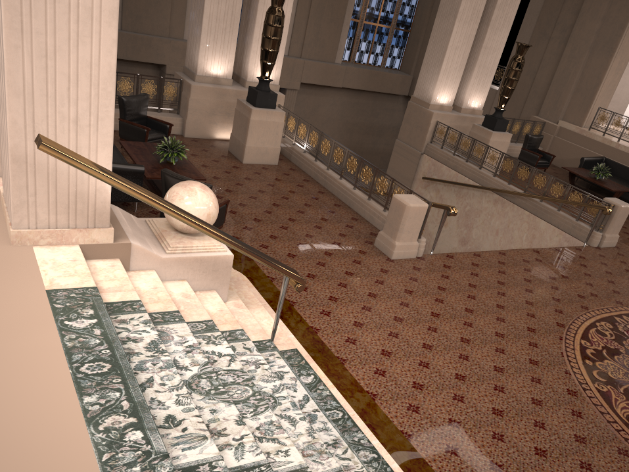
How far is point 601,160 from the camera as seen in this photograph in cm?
1510

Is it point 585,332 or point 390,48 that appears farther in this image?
point 390,48

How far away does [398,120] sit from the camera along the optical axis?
23.0 m

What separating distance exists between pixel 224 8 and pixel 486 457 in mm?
9063

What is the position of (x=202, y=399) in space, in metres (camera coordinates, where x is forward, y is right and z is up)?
(3.61, -0.72, -1.04)

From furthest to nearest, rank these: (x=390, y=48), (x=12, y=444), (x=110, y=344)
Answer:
(x=390, y=48) > (x=110, y=344) > (x=12, y=444)

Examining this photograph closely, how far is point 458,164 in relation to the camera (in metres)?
13.4

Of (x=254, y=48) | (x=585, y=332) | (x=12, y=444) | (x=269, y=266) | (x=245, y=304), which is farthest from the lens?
(x=254, y=48)

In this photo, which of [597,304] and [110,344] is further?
[597,304]

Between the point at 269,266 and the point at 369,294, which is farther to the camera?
the point at 369,294

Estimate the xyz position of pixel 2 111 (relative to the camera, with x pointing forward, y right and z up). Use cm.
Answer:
(427, -224, 88)

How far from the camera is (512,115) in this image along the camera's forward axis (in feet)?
59.7

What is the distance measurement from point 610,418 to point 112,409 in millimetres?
4956

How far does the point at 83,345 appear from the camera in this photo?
11.3 feet

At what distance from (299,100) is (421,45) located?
493 cm

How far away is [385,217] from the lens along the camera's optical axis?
8939 mm

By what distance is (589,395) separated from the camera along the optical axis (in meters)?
5.99

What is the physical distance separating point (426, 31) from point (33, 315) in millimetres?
20141

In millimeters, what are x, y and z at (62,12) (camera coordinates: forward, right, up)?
(3898, -1618, 1421)

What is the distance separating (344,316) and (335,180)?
412cm

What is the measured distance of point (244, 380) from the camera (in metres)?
4.07

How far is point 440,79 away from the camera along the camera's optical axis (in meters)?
14.0

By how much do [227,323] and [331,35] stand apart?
16465 millimetres
